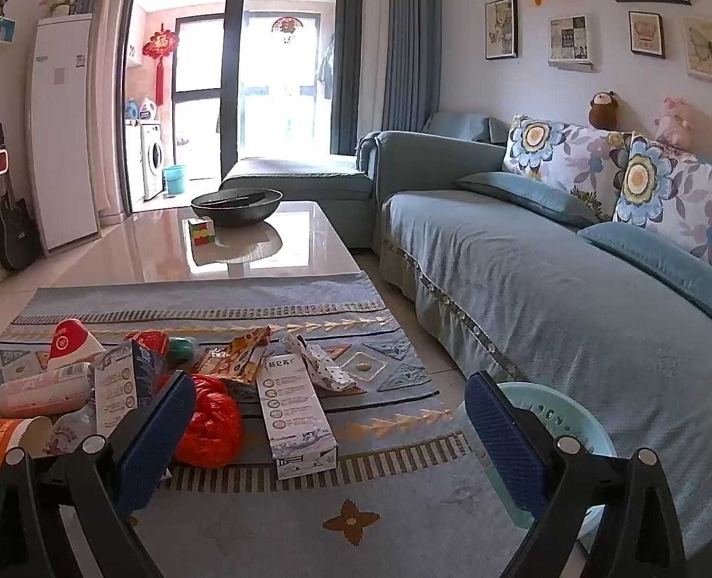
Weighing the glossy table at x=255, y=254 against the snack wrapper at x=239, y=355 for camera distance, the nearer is the snack wrapper.
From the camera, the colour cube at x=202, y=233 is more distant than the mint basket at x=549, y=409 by 0.278 metres.
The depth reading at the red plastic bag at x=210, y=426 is 0.246 metres.
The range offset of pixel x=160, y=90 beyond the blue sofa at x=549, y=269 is 2.165 metres.
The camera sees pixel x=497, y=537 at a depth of 0.195 metres.
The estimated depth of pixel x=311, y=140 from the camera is 2.973 metres.
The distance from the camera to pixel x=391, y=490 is 0.243 metres.
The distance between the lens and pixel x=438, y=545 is 0.194 metres.
